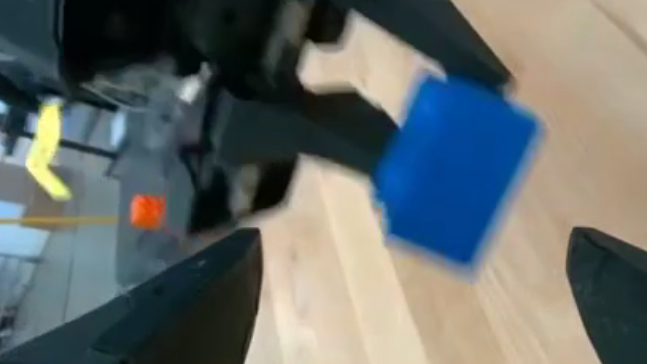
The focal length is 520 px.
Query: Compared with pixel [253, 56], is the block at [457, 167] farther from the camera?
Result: no
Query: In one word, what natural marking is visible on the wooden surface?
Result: Grain
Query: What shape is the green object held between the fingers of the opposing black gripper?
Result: Rectangular, but it is blue, not green.
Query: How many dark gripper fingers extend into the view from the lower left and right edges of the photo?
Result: There are two gripper fingers at those edges.
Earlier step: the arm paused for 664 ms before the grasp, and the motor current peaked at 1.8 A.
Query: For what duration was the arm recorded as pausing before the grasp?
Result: 664 ms
